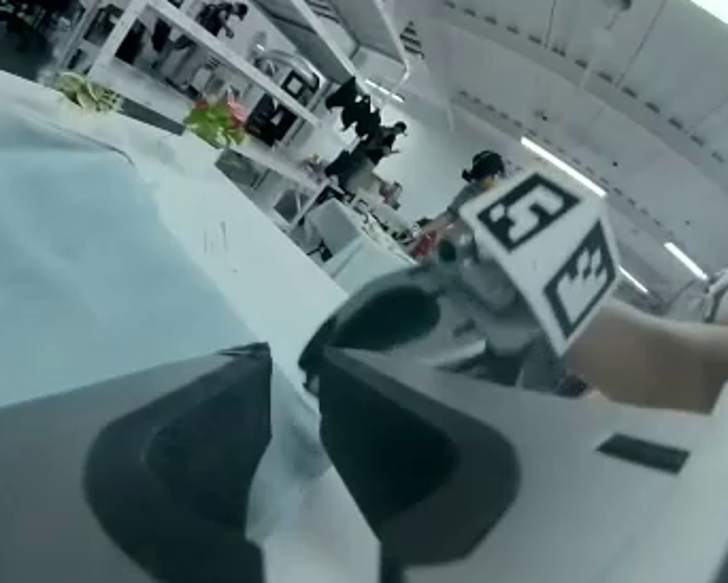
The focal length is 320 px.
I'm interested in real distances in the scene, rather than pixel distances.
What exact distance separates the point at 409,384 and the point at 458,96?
5.437m

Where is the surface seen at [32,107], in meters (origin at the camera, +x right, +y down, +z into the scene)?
(-0.404, -0.201, 0.218)

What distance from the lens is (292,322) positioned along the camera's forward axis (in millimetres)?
359

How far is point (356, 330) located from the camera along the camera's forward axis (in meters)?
0.224

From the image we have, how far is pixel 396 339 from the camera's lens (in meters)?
0.237

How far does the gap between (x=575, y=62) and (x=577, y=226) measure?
339.4 cm

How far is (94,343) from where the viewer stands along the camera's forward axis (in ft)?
0.523

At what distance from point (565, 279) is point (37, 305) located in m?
0.296

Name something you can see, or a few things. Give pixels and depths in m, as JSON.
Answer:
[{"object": "towel", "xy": [58, 256], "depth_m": 0.167}]

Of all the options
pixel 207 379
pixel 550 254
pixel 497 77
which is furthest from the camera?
pixel 497 77

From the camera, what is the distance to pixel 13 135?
0.173 metres

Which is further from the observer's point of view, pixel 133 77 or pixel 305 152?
pixel 305 152

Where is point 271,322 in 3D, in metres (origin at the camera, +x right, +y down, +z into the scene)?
(-0.093, 0.034, 0.328)

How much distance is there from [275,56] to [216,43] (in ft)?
2.108

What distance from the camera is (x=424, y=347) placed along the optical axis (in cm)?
18.4

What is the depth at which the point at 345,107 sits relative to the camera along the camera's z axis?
6.392 feet

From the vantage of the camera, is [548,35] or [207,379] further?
[548,35]

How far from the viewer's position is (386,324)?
0.235m
